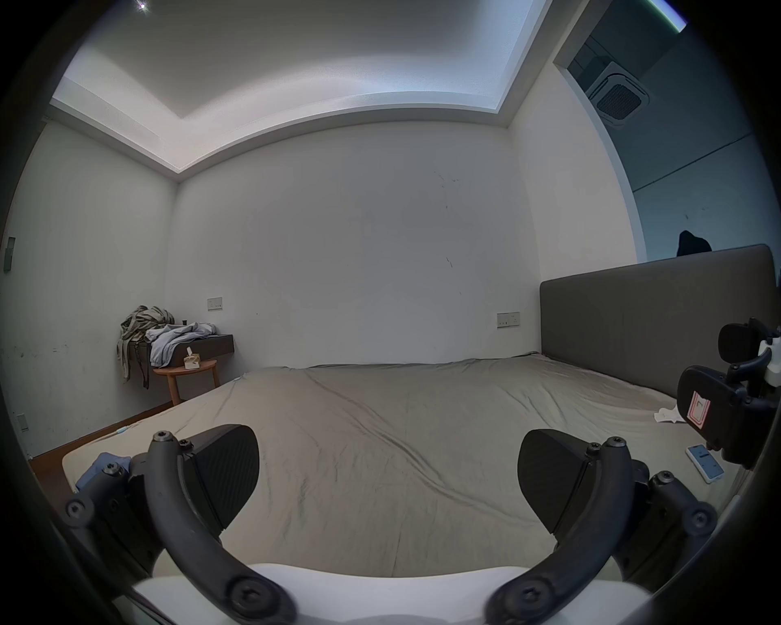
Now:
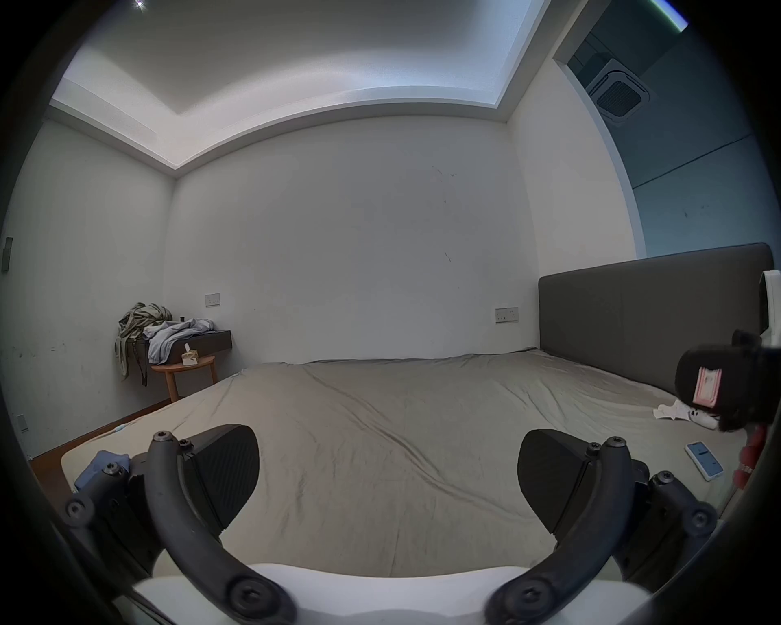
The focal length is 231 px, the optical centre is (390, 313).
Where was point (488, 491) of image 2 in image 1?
[489, 495]
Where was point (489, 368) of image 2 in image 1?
[491, 373]
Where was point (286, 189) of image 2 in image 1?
[288, 193]
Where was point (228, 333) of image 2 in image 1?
[230, 337]
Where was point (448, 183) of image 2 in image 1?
[450, 189]
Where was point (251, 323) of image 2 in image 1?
[253, 327]
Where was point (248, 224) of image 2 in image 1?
[251, 229]
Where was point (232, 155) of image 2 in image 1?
[235, 160]
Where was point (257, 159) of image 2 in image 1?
[260, 164]
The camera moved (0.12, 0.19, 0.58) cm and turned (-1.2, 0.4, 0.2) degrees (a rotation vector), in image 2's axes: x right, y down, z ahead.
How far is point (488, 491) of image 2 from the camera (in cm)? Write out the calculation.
Same point in image 1: (489, 495)
Lens distortion: too large to triangulate
Estimated depth ≈ 33.9 cm
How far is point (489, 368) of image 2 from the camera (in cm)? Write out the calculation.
Same point in image 1: (491, 373)
Lens distortion: small
Without the rotation = (491, 373) rotated by (1.2, -0.4, -0.2) degrees = (489, 367)
Disparity in y = 367 − 368 = -1 px, too small to triangulate
Estimated depth ≈ 114.7 cm
